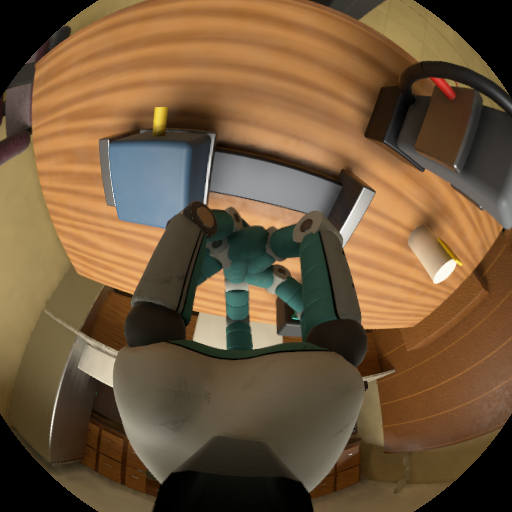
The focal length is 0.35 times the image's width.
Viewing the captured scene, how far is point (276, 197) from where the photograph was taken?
0.859 ft

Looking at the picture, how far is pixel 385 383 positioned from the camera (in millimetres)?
1779

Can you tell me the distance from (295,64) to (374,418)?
3.793m

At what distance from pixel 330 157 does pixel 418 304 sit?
73.9 cm

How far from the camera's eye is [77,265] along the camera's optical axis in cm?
45.0

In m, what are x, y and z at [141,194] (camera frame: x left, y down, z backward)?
(0.130, -0.070, -0.169)

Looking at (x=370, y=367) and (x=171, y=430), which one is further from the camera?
(x=370, y=367)

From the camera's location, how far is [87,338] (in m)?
1.206

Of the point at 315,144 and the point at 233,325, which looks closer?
the point at 233,325

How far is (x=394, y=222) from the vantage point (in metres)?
0.301

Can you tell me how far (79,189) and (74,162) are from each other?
7.0 cm

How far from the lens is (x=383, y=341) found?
7.161ft

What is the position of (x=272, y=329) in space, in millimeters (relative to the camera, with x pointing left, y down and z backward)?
(-197, 876, -2034)

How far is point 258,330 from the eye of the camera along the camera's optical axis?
6.517 ft

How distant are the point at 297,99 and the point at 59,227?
0.723 meters

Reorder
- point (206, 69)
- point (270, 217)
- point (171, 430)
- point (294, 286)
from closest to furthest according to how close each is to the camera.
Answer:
point (171, 430)
point (294, 286)
point (206, 69)
point (270, 217)

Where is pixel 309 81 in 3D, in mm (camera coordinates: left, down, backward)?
(-74, -241, -159)

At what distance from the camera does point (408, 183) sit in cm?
24.0

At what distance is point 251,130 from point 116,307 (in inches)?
100.39

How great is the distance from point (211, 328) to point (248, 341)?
6.448 ft

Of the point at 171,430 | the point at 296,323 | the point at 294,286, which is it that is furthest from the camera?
the point at 296,323

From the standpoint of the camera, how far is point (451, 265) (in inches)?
8.48

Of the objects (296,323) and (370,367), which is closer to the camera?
(296,323)
